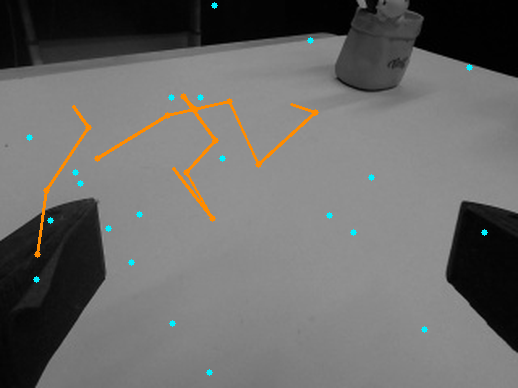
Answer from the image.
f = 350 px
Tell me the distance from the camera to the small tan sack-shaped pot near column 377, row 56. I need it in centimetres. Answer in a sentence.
The small tan sack-shaped pot near column 377, row 56 sits about 39.0 cm away.
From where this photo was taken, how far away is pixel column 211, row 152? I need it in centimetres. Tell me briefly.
Around 27.1 cm.
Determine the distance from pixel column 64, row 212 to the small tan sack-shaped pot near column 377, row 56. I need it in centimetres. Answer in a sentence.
The distance is about 38.9 cm.
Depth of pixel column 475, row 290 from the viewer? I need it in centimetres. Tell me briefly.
Somewhere near 8.3 cm.
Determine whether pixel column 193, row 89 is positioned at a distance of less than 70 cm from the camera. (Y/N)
Y
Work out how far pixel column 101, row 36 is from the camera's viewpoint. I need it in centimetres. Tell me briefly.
Somewhere near 155.5 cm.
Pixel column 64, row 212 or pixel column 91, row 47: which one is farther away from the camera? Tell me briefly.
pixel column 91, row 47
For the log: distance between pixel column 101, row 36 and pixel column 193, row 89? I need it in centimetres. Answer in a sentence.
My estimate is 148.3 cm.
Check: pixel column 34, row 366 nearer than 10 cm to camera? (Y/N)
Y
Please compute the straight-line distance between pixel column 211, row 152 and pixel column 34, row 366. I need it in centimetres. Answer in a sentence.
It comes to 22.0 cm.
